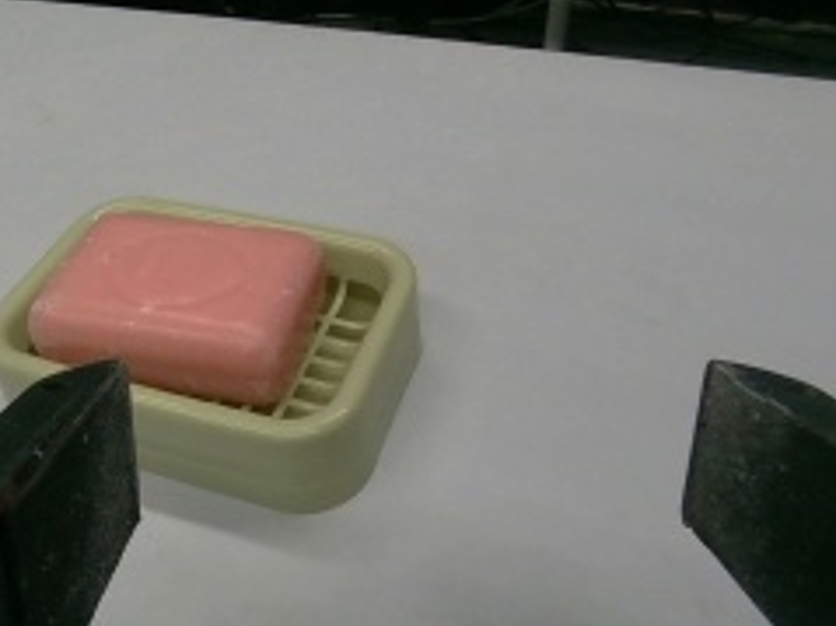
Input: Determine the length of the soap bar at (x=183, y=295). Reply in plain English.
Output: close to 7.6 cm
